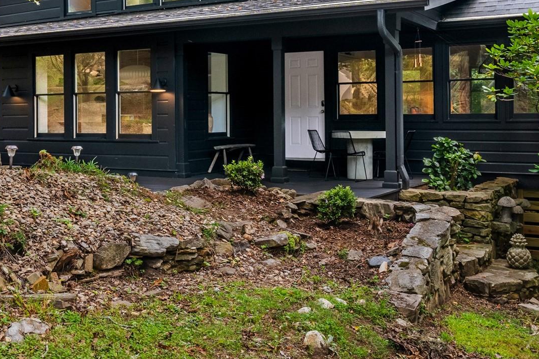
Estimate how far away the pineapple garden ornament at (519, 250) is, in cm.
625.4
